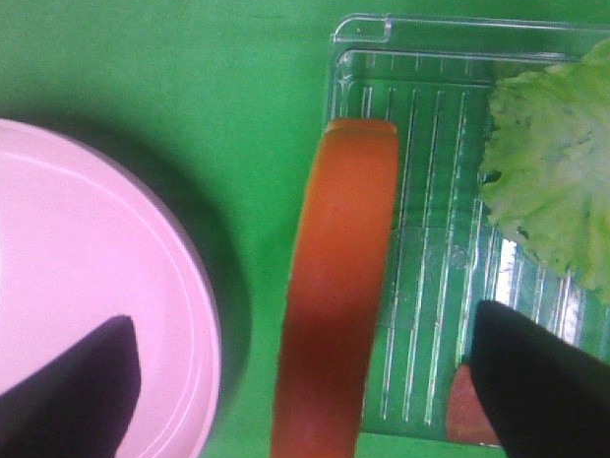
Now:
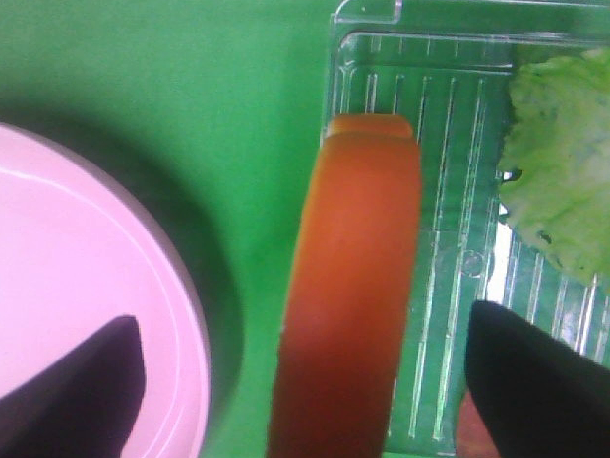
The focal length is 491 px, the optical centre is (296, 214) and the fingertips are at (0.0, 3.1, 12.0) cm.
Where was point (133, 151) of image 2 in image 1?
[154, 153]
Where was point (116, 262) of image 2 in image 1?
[136, 253]
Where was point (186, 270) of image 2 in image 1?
[201, 260]
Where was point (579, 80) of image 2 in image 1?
[546, 92]
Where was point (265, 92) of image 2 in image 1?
[272, 102]
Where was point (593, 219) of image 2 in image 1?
[565, 216]
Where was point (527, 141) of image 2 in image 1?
[505, 146]
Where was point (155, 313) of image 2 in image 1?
[171, 300]
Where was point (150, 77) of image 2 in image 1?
[170, 88]
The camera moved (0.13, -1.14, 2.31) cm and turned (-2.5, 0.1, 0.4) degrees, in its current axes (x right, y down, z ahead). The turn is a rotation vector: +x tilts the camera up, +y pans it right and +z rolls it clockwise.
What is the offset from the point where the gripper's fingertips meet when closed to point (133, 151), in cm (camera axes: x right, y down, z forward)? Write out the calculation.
Same point in image 1: (154, 153)
Lens distortion: small
Corrected for the turn = (154, 153) rotated by (2.5, -0.1, -0.4) degrees = (152, 132)
Parallax in x = 152 - 133 = 19 px
Pixels from centre = 152 - 296 = -144 px
Depth = (focal length * move right - pixels from centre * move ahead) / parallax = (491 * 0.13 - (-144) * 2.31) / 19 = (63.83 - (-332.64)) / 19 = 396.47 / 19 = 20.9 cm
Right of the camera = (x - centre x) * depth / focal length = (133 - 296) * 20.9 / 491 = -6.9 cm
Down from the camera = (y - centre y) * depth / focal length = (151 - 214) * 20.9 / 491 = -2.7 cm
From the fingertips = (right, down, depth) - fingertips = (-6.9, -2.7, 20.9) - (0.0, 3.1, 12.0) = (-6.9, -5.8, 8.9) cm
Is that point where the fingertips would close? no
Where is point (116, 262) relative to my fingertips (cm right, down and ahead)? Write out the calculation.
Same point in image 1: (136, 253)
Lens distortion: small
Corrected for the turn = (136, 253) rotated by (2.5, -0.1, -0.4) degrees = (136, 233)
Parallax in y = 233 - 262 = -29 px
Pixels from centre = 233 - 214 = 19 px
Depth = (focal length * move down - pixels from centre * move ahead) / parallax = (491 * (-1.14) - 19 * 2.31) / (-29) = (-559.74 - 43.89) / (-29) = -603.63 / (-29) = 20.8 cm
Right of the camera = (x - centre x) * depth / focal length = (116 - 296) * 20.8 / 491 = -7.6 cm
Down from the camera = (y - centre y) * depth / focal length = (262 - 214) * 20.8 / 491 = 2.0 cm
From the fingertips = (right, down, depth) - fingertips = (-7.6, 2.0, 20.8) - (0.0, 3.1, 12.0) = (-7.6, -1.1, 8.8) cm
Is that point where the fingertips would close? no
